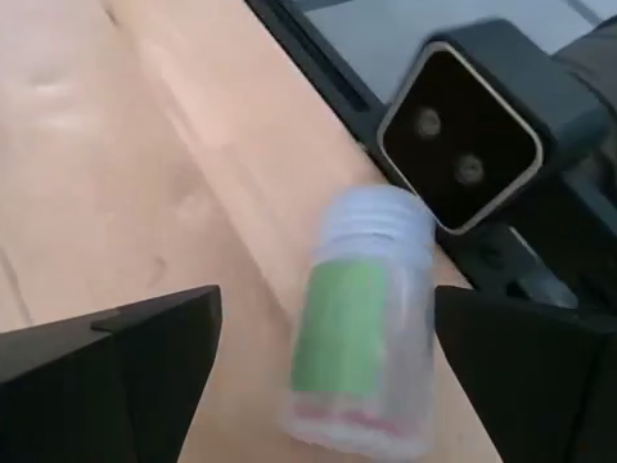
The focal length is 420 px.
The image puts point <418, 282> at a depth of 9.8 cm.
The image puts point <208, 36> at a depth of 16.8 cm.
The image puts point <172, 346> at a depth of 7.7 cm.
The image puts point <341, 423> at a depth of 8.1 cm.
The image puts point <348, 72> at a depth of 16.6 cm.
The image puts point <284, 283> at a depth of 12.5 cm.
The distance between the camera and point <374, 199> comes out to 10.9 cm.
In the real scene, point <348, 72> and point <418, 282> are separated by 10.2 cm, point to point.
